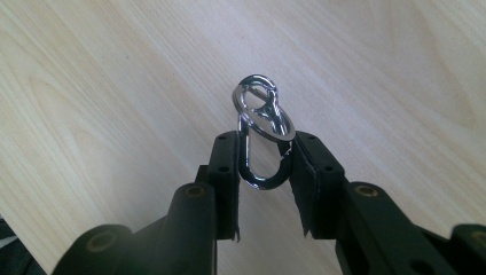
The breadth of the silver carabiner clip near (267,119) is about 2.3 cm.
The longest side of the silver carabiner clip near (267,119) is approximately 4.8 cm.
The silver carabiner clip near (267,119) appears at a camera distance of 10.7 cm.
